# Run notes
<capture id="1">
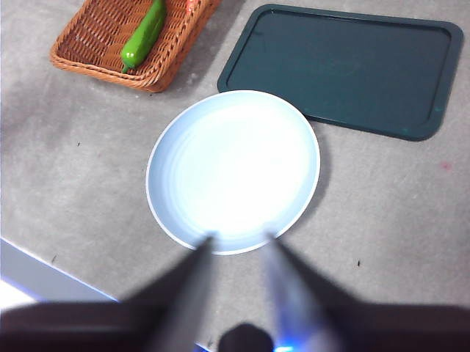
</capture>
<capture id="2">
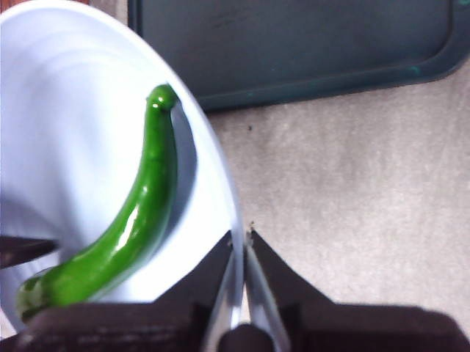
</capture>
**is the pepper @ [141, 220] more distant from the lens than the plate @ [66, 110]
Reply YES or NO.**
NO

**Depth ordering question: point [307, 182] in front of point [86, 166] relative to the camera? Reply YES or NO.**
NO

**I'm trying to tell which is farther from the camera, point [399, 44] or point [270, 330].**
Point [399, 44]

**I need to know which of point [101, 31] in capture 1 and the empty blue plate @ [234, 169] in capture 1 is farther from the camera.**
Point [101, 31] in capture 1

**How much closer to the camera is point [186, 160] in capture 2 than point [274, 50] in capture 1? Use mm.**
294 millimetres

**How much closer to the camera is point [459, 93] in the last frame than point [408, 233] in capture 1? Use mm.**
128 millimetres

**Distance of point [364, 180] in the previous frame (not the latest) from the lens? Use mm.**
348 millimetres

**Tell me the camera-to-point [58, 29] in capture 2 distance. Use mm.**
150 millimetres

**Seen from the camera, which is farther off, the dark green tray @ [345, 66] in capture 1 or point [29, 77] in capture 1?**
Point [29, 77] in capture 1

